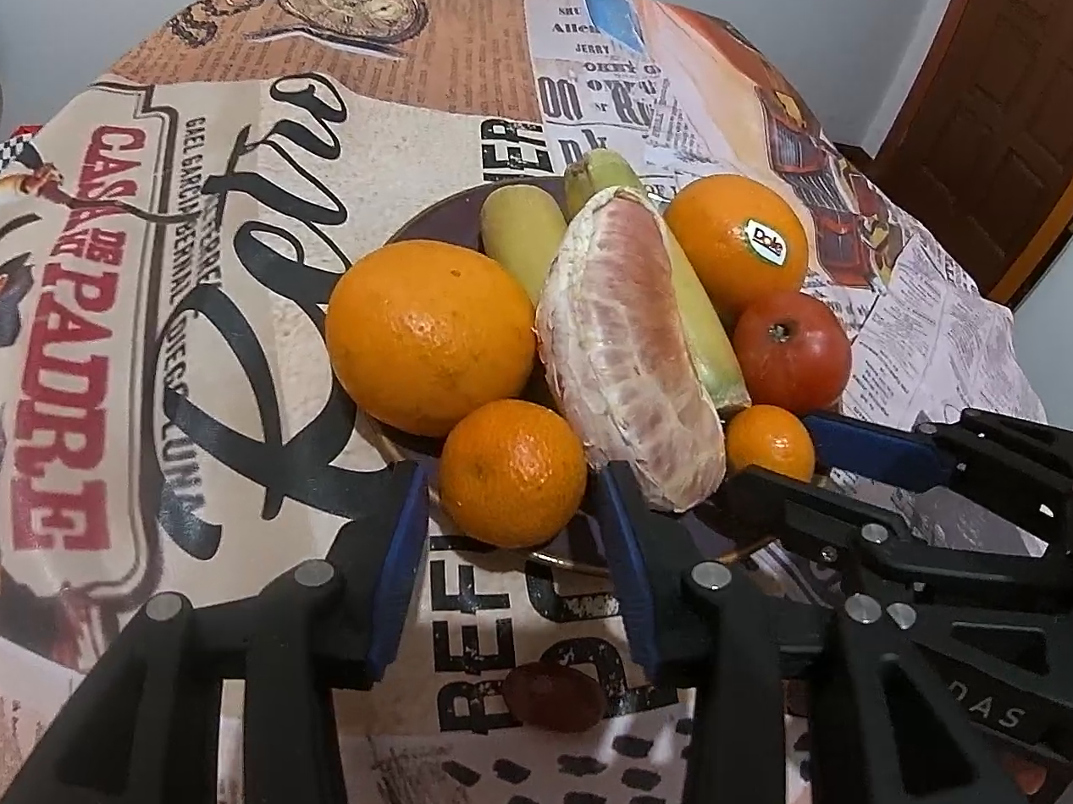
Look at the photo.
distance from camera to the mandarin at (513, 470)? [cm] Estimated at 11.8 centimetres.
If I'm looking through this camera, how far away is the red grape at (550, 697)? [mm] 114 millimetres, roughly.
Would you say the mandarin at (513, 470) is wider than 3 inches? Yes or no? No
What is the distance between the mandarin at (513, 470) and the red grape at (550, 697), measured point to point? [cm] Roughly 6.5 centimetres in a straight line.
